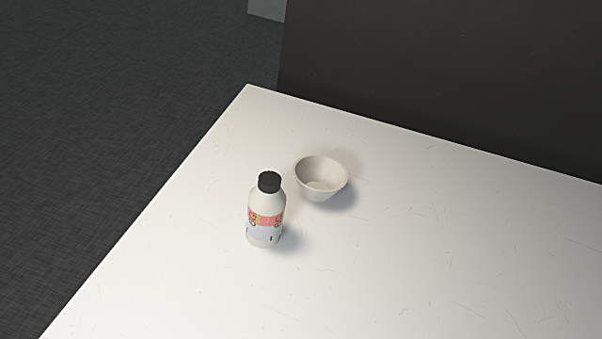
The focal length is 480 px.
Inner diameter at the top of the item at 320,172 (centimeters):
7.9
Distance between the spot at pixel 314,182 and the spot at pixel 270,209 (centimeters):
17.5
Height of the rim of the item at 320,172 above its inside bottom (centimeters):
3.9
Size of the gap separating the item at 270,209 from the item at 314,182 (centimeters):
5.8
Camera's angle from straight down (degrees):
49
